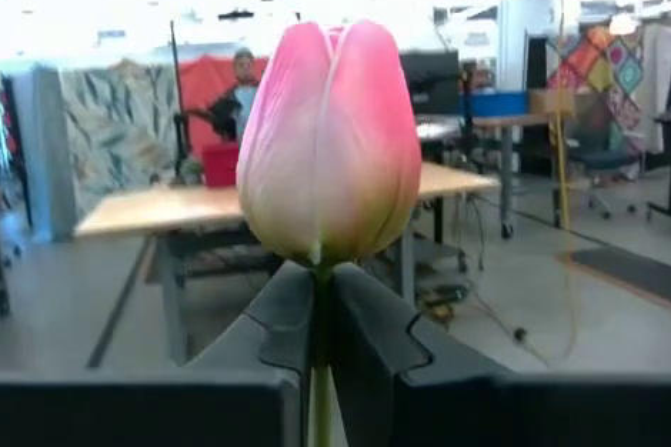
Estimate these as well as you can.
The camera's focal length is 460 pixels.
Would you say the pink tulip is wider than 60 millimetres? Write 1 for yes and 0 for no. 0
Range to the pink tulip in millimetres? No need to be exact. 88 millimetres.
